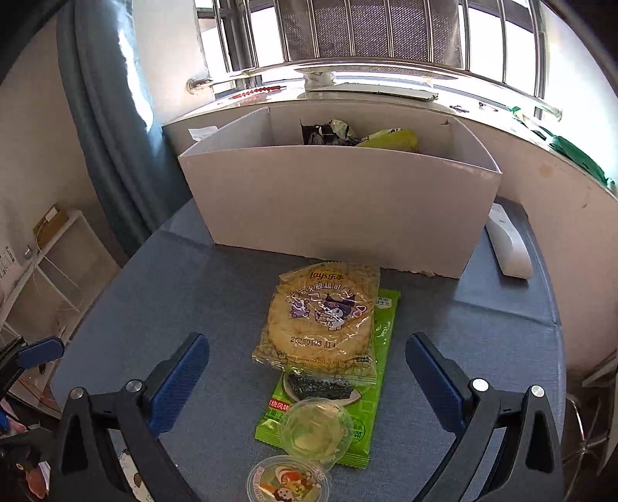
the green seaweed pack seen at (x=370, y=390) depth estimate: 13.7 centimeters
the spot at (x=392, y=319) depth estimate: 17.2 centimeters
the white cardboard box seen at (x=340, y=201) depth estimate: 18.3 centimeters
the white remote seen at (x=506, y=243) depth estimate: 19.9 centimeters
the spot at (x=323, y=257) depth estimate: 23.9 centimeters
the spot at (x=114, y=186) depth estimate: 49.2 centimeters
